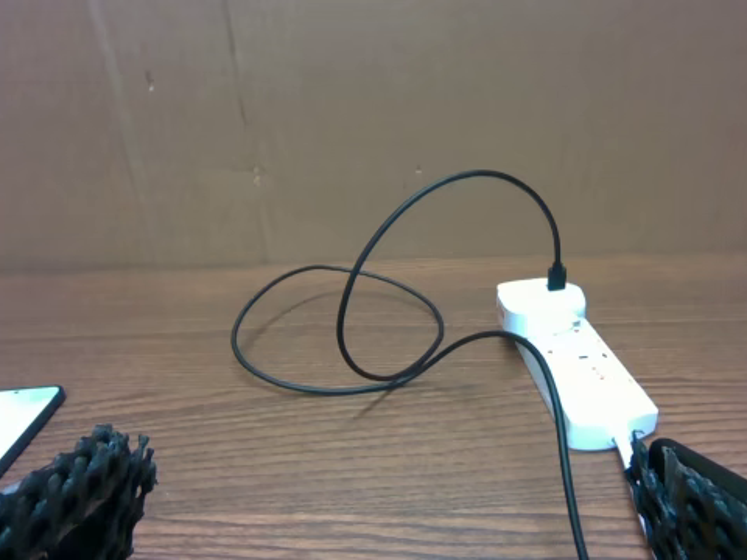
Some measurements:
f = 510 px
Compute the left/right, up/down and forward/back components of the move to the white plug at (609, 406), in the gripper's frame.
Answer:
Right 138 mm, then down 145 mm, then forward 197 mm.
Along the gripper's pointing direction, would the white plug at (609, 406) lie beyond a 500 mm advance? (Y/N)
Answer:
N.
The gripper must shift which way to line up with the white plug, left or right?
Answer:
Right.
